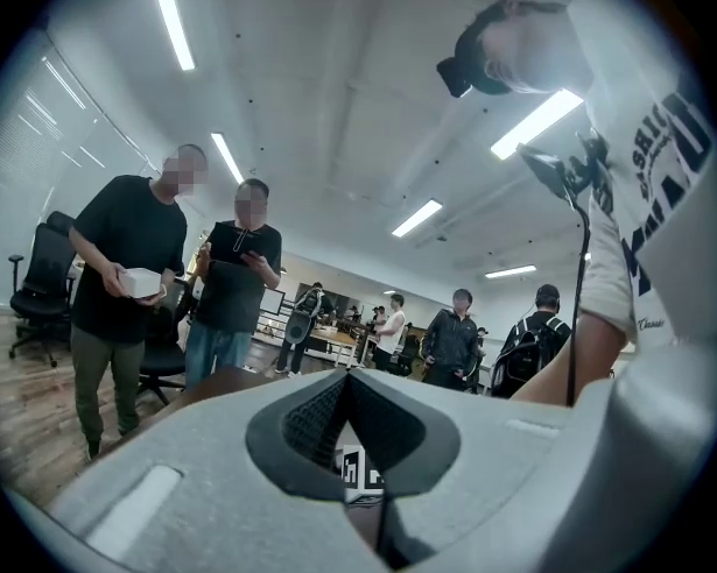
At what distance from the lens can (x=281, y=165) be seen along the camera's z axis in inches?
119.61

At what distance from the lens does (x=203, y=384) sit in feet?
1.600

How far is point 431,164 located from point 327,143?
1.746m

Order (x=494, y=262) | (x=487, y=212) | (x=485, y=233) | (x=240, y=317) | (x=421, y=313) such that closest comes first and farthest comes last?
(x=240, y=317) < (x=487, y=212) < (x=485, y=233) < (x=494, y=262) < (x=421, y=313)

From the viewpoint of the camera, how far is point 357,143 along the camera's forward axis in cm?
235.6

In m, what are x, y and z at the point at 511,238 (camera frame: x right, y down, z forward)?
(3.187, -0.997, 2.962)

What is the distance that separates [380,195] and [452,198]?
1414 mm

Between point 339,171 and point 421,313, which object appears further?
point 421,313

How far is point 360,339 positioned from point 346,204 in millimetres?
3605

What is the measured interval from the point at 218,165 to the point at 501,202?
548.3 centimetres

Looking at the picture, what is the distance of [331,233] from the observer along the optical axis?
4159 mm

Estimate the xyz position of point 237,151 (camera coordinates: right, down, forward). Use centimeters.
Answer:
(-241.5, -272.9, 256.2)

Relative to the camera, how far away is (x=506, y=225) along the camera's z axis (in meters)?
2.734

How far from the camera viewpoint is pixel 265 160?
2.891m

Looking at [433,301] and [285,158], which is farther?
[433,301]

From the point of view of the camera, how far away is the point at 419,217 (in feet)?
7.984

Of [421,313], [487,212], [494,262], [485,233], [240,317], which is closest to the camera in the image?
[240,317]

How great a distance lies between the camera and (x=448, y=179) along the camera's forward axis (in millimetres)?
2478

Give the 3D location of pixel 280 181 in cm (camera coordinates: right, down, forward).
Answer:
(-178.1, -244.2, 347.2)

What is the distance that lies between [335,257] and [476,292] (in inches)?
178.39

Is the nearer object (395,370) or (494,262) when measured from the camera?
(395,370)

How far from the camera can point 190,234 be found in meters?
2.859

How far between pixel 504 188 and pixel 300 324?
146.52 inches
